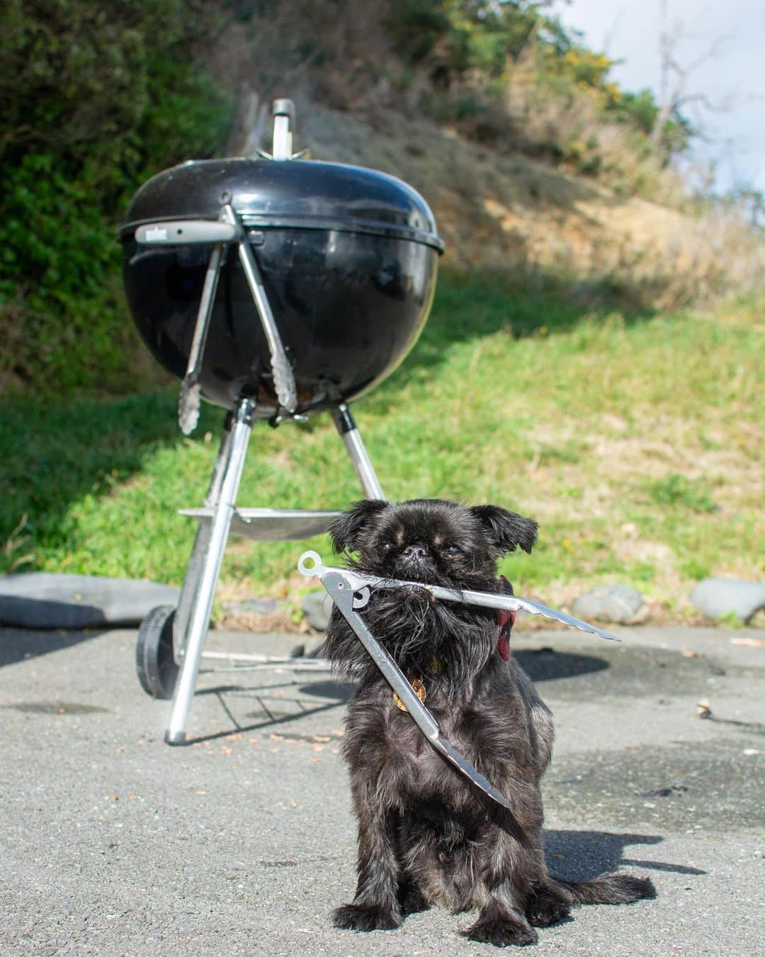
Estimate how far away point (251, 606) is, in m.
6.05
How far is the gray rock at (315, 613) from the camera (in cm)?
589.8
